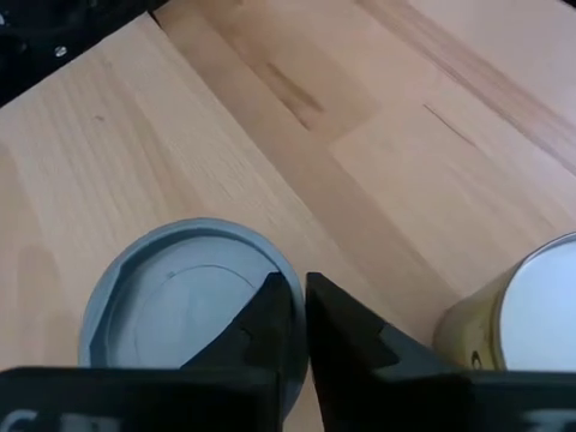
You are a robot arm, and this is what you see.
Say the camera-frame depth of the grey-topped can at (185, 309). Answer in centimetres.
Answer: 11.6 cm
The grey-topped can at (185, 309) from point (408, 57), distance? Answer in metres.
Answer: 0.237 m
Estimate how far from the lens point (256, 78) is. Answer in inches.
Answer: 11.3 in
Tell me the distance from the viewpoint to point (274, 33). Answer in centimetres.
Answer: 30.1 cm
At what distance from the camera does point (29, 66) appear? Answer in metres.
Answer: 0.289 m
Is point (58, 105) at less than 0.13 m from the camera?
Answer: no
